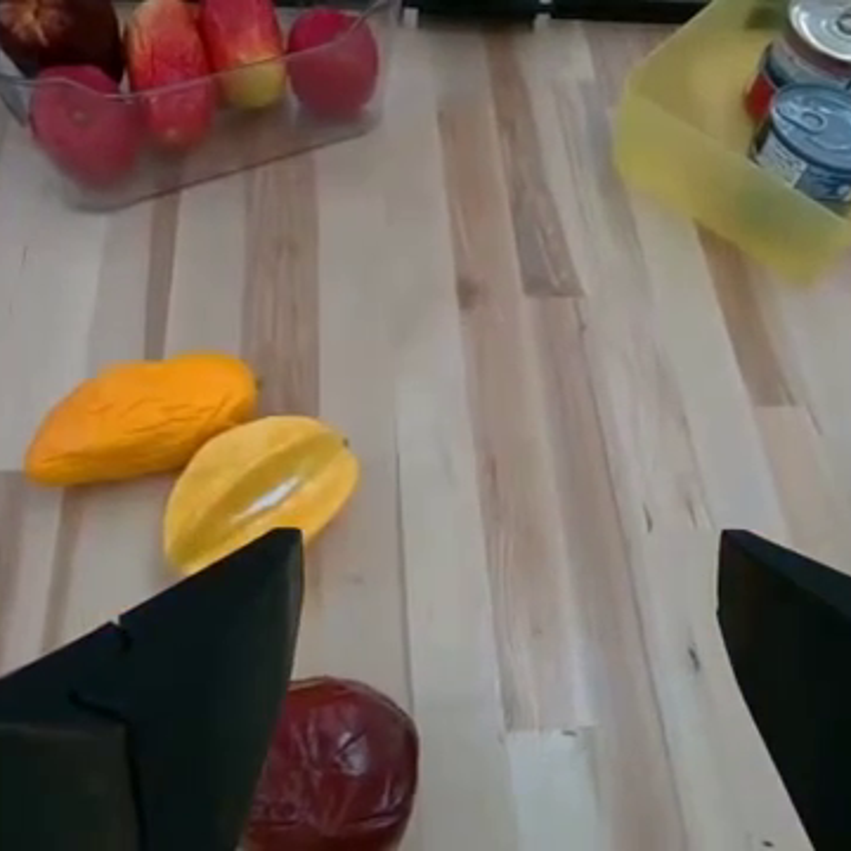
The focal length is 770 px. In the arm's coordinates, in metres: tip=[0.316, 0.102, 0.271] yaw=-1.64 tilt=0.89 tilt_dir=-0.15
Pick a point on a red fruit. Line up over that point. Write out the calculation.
Red fruit: pixel (88, 131)
Where the gripper would land: (413, 763)
Error right in the picture ≈ -0.198 m
Error up in the picture ≈ 0.340 m
Picture right, in the arm's axes = (cos(yaw), sin(yaw)) = (cos(-1.64), sin(-1.64)) = (-0.069, -0.998)
Picture up, in the arm's axes = (-sin(yaw), cos(yaw)) = (0.998, -0.069)
Move = error right × picture right + error up × picture up = -0.198 × (-0.069, -0.998) + 0.340 × (0.998, -0.069) = (0.353, 0.174) m
Target = tip + move = (0.316, 0.102) + (0.353, 0.174) = (0.669, 0.276) m
Distance to move = √(0.353² + 0.174²) = 0.394 m
Already lined up (within 0.02 m)? 0.394 ≥ 0.02, so no
